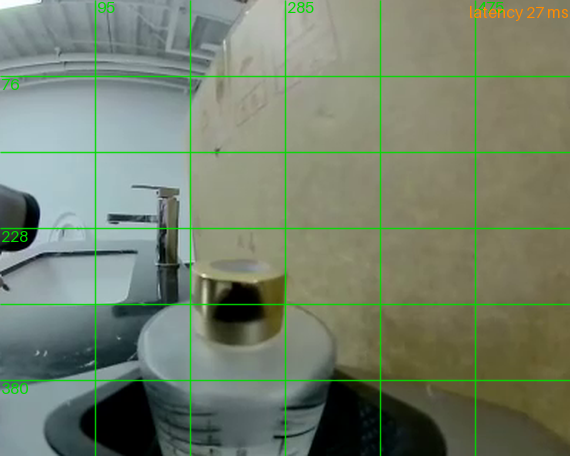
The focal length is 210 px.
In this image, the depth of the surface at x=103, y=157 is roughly 68.2 inches.
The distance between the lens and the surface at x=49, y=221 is 55.0 inches.
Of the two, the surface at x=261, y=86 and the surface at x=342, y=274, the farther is the surface at x=261, y=86.
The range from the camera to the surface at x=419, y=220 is 3.0 inches.
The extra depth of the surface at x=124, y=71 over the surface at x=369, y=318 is 61.6 inches.
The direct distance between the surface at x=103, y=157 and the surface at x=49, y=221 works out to 35.1 inches.
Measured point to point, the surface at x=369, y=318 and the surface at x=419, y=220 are 1.9 inches apart.
